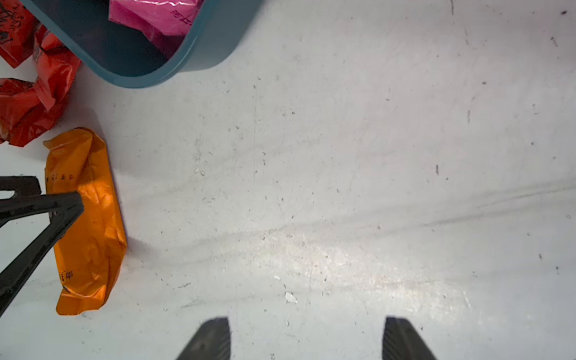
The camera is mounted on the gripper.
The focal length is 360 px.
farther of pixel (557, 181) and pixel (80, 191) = pixel (80, 191)
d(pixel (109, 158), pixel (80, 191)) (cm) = 3.0
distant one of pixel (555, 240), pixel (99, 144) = pixel (99, 144)
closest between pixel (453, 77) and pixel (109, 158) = pixel (453, 77)
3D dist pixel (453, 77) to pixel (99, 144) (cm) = 26.3
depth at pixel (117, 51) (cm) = 20.7
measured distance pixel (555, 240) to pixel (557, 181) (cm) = 2.9
